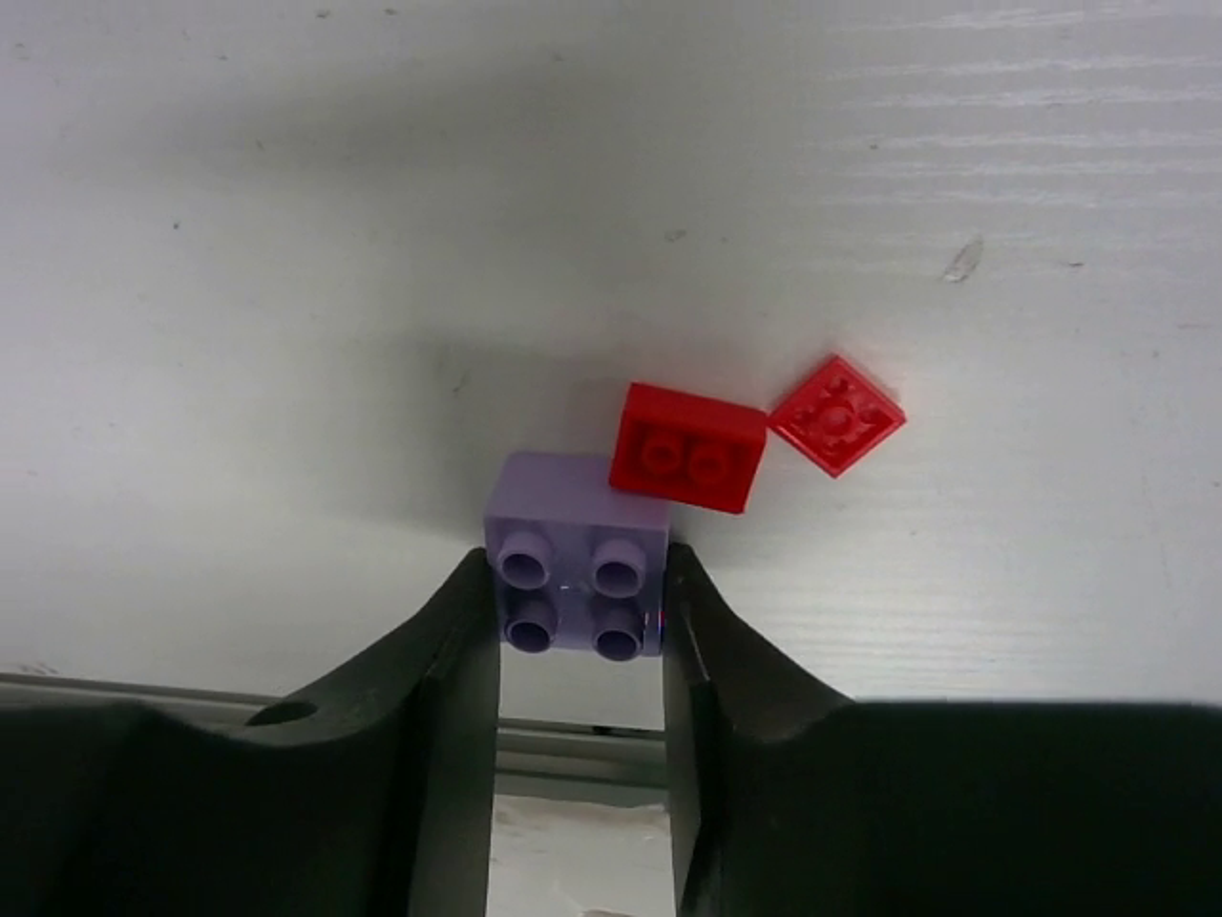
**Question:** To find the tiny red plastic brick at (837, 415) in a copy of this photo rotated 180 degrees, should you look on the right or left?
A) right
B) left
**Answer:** B

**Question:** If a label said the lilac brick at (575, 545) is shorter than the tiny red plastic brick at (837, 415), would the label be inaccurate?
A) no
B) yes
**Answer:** B

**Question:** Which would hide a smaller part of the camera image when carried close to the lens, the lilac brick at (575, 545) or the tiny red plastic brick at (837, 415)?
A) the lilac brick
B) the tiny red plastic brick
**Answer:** B

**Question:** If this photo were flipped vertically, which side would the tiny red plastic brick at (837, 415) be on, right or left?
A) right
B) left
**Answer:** A

